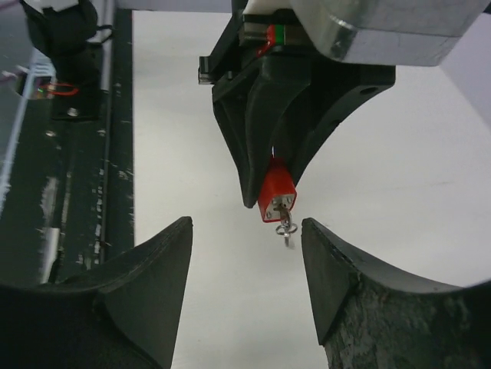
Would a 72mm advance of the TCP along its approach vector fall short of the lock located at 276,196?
no
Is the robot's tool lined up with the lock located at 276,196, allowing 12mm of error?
no
